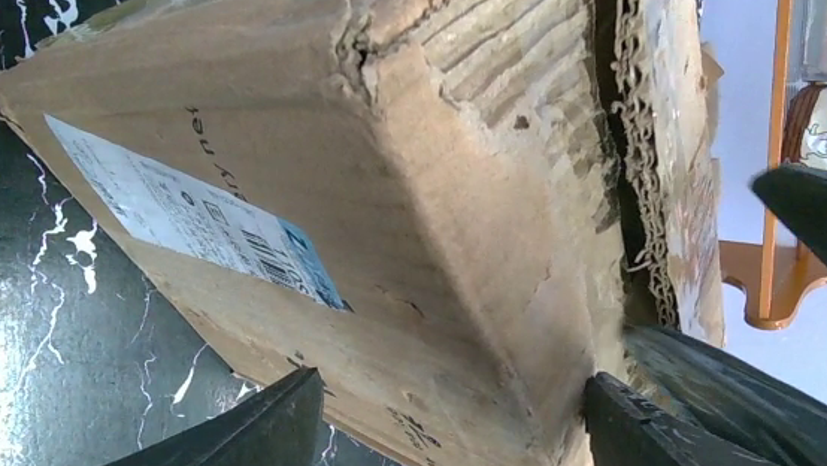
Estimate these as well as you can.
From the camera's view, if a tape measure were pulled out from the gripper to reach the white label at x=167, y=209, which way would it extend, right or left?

Left.

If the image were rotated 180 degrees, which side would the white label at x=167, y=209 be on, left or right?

Right.

